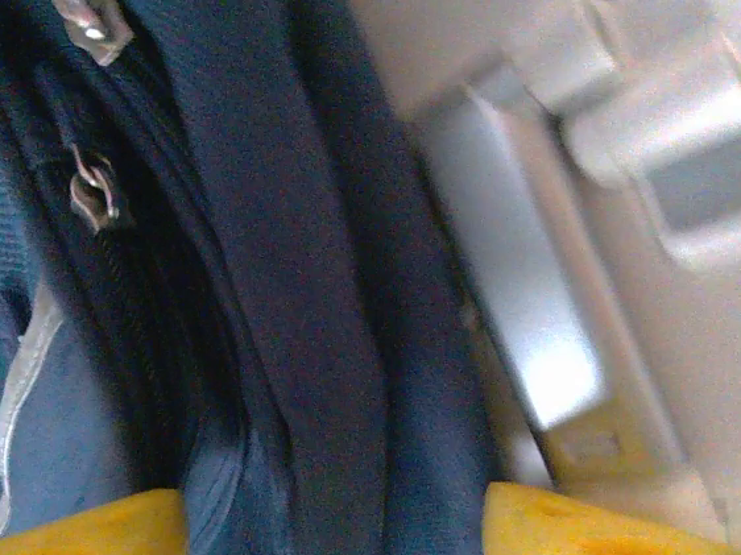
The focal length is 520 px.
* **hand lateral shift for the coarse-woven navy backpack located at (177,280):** 1.2 inches left
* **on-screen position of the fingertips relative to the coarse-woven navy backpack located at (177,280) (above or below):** below
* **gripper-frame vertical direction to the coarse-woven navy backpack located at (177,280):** up
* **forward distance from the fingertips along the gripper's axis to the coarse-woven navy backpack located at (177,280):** 1.2 inches
